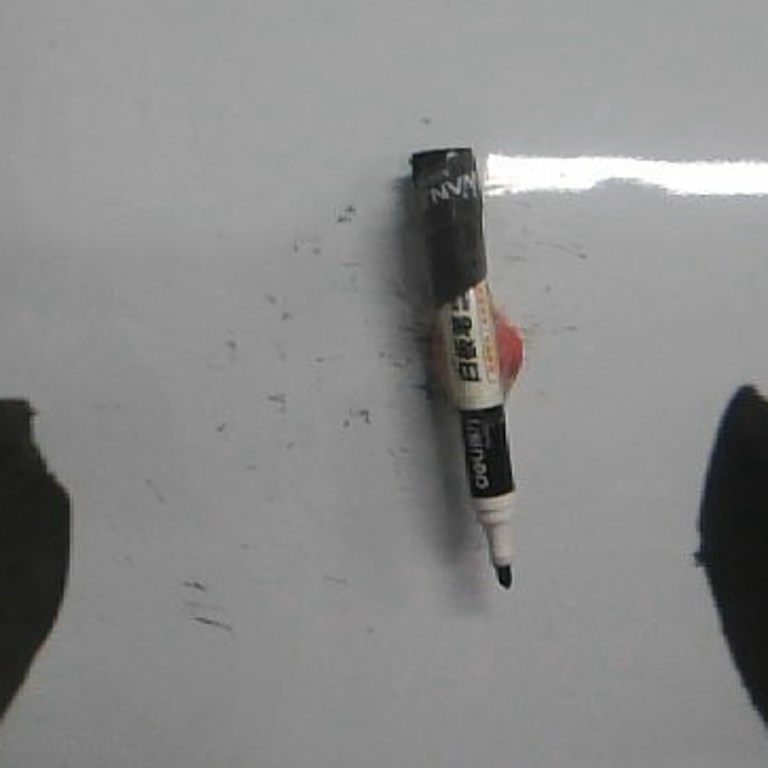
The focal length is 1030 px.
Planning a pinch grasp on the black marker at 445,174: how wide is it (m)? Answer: 0.017 m.
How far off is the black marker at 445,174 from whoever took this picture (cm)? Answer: 31.7 cm.
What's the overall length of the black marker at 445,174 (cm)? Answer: 13.7 cm.
